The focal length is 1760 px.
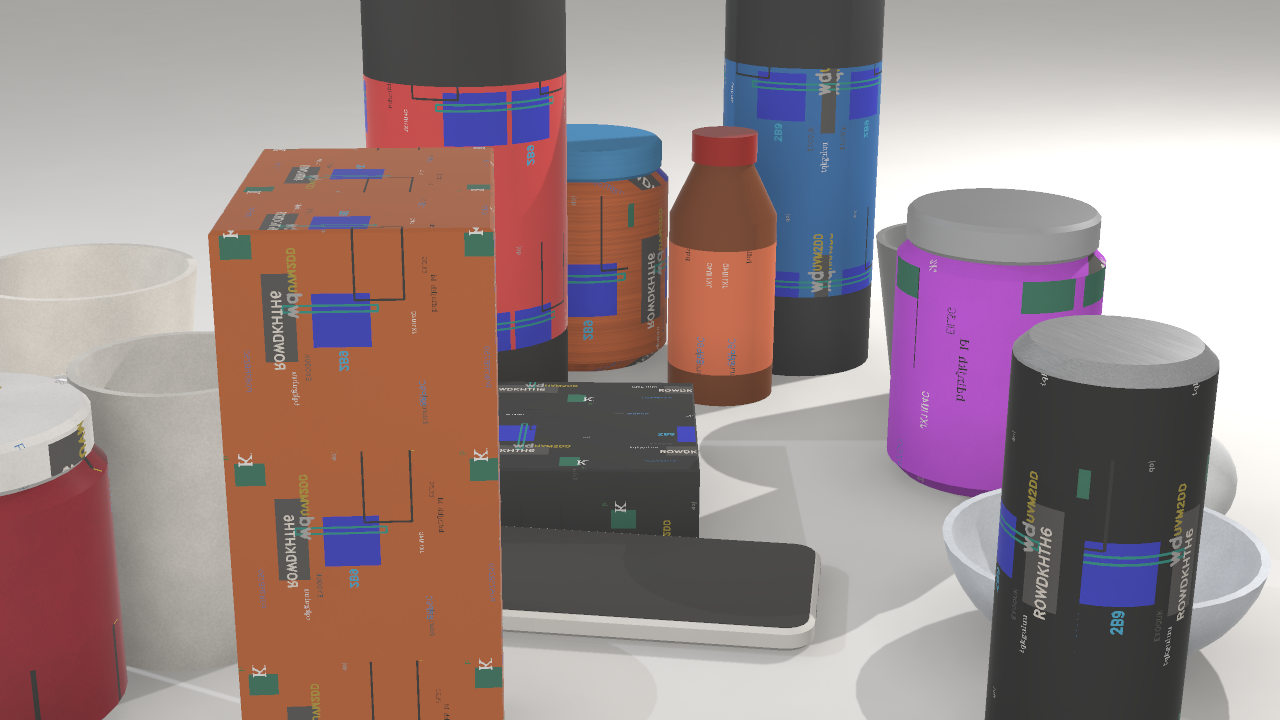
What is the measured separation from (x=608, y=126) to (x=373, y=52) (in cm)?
18.4

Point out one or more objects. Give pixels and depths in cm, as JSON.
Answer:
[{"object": "box", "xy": [362, 433], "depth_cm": 41.6}, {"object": "jar", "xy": [974, 319], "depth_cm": 68.6}]

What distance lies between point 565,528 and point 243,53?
4.532 feet

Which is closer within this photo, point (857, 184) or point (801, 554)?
point (801, 554)

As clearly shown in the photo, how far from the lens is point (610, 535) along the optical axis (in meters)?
0.65

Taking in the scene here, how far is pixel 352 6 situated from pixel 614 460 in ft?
5.94

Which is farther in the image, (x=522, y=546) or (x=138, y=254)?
(x=138, y=254)

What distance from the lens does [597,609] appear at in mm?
594

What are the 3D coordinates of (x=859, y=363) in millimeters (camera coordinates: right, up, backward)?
(109, -2, -877)

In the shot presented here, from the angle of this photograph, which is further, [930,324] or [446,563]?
[930,324]

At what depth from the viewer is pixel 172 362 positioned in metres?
0.60

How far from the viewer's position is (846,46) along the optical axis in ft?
2.68

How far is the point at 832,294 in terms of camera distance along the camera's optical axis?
2.794 feet

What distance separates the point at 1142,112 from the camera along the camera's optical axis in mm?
1598

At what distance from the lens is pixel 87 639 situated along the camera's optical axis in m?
0.51

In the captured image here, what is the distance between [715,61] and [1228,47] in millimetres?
613

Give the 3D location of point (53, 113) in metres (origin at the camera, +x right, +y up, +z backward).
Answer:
(-0.519, 0.218, -1.556)

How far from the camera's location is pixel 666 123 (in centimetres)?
152.8
